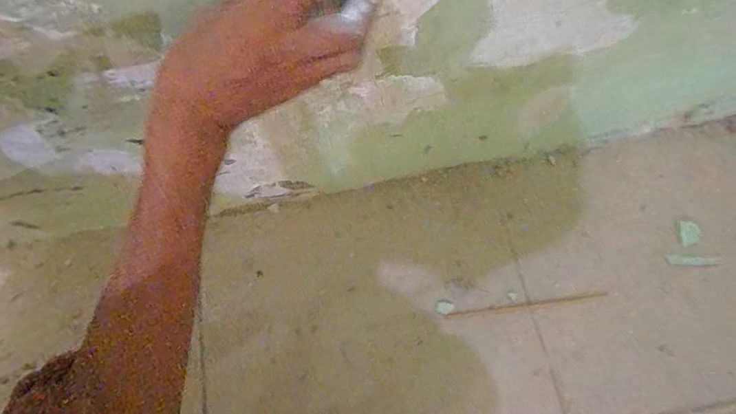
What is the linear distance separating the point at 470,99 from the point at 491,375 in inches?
12.47

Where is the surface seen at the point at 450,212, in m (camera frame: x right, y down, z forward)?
(0.109, 0.008, 0.610)

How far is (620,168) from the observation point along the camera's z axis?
62.6cm

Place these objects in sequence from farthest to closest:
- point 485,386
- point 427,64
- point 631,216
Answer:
point 631,216 → point 485,386 → point 427,64

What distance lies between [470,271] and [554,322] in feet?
0.37

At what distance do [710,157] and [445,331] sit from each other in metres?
0.44

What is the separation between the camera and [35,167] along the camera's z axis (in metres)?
0.46

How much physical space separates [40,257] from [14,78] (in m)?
0.35

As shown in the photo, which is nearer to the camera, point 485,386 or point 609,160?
point 485,386

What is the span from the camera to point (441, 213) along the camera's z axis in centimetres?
61.0

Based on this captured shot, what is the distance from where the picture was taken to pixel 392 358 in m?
0.55

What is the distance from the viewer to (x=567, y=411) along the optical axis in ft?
1.69

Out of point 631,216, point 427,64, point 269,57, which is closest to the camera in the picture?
point 269,57

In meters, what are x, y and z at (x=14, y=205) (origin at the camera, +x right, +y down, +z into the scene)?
(-0.401, -0.001, 0.525)

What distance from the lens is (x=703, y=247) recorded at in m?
0.59

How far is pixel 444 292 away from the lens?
0.57m

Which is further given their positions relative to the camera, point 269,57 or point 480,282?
point 480,282

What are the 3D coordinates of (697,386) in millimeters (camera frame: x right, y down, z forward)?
(368, 201, 516)

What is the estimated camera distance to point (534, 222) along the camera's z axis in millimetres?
601

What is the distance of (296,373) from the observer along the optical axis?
1.795 feet

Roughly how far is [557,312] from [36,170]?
1.941ft

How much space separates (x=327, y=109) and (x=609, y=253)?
40.2cm

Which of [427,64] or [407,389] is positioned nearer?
[427,64]
